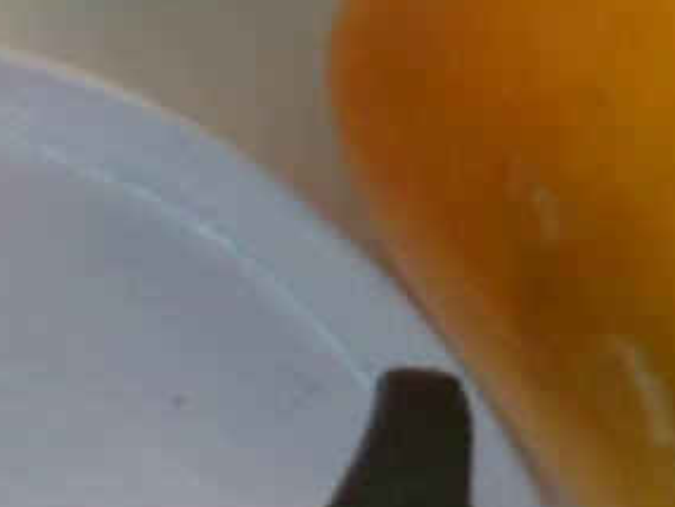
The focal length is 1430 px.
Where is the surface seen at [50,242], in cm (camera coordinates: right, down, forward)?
(-3.6, -0.1, 18.2)

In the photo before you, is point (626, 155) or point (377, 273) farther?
point (377, 273)

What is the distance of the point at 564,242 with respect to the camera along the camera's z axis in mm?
134

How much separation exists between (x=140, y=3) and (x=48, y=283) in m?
0.038

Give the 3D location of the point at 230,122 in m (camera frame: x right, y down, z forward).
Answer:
(-0.014, -0.017, 0.184)

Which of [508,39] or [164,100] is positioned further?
[164,100]

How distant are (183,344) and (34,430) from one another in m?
0.022

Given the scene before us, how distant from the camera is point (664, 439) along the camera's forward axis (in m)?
0.134

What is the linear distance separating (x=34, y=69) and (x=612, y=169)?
0.074 metres

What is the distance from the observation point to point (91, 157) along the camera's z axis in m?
0.178

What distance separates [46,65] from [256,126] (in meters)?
0.029

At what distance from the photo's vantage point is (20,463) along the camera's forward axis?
186 millimetres

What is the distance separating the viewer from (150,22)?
0.602ft

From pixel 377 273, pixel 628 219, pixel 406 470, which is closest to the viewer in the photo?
pixel 406 470

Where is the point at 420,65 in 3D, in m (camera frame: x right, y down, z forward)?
(0.008, -0.019, 0.143)

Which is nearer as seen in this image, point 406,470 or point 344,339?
point 406,470

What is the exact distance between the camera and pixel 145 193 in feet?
0.587

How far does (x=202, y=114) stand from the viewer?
184 millimetres

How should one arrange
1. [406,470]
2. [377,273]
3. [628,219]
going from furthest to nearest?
[377,273], [628,219], [406,470]

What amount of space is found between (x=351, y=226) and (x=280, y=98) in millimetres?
19

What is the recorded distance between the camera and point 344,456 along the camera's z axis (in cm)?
18.4

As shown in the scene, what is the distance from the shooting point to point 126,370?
0.184 m
